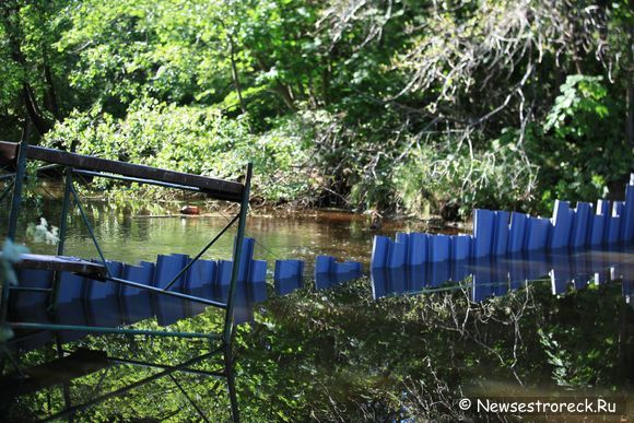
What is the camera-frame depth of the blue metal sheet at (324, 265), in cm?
796.9
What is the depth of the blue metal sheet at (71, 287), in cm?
608.2
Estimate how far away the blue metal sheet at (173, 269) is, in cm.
658.6
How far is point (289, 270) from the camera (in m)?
7.63
